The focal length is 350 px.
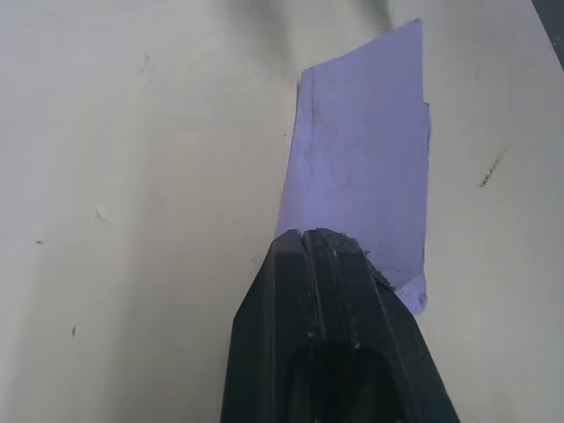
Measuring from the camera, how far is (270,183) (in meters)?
0.111

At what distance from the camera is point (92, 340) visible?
86mm

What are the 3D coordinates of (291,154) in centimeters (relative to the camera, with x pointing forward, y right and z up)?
(11.6, 0.3, 1.9)

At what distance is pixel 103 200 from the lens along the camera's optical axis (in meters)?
0.102

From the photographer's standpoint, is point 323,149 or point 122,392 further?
point 323,149

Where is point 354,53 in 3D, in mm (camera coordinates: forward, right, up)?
(127, 27, 58)

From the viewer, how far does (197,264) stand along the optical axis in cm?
9.7

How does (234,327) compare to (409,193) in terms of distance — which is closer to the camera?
(234,327)

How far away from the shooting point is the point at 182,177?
10.9cm

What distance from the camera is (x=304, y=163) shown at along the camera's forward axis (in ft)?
0.372

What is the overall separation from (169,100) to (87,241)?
0.181 ft

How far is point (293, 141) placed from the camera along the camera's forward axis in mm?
118

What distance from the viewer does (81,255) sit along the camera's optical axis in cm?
9.5

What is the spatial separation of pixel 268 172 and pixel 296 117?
0.078ft

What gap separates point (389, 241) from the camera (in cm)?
9.4

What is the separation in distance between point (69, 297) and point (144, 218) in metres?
0.028

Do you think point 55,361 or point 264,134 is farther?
point 264,134

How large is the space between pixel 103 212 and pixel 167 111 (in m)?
0.041

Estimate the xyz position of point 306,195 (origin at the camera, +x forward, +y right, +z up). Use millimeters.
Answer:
(109, 7, 5)

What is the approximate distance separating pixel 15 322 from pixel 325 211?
88 mm

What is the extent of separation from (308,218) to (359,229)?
15 mm
